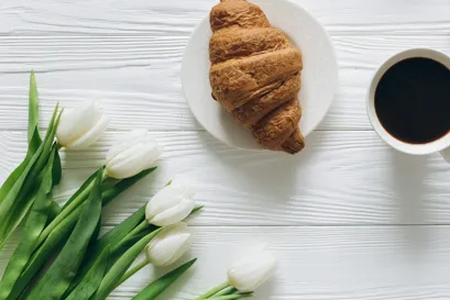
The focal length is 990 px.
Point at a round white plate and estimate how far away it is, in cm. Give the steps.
Position in the image: (309, 77)
Edge pixels: (187, 101), (331, 46)
Size in pixels = sqrt((331 - 187)^2 + (101 - 46)^2) = 154 px
Physical size: about 13.3 cm
Distance = focal length * physical size / size in pixels = 990 * 13.3 / 154 = 85.5 cm
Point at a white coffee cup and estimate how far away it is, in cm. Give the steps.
Position in the image: (446, 139)
Edge pixels: (401, 52), (449, 162)
Size in pixels = sqrt((449 - 401)^2 + (162 - 52)^2) = 120 px
Physical size: about 10.0 cm
Distance = focal length * physical size / size in pixels = 990 * 10.0 / 120 = 82.5 cm
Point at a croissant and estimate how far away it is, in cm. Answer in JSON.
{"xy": [255, 73], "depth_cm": 80.8}
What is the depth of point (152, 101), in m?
0.89
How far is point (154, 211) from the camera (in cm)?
84.5
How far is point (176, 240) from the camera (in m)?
0.85
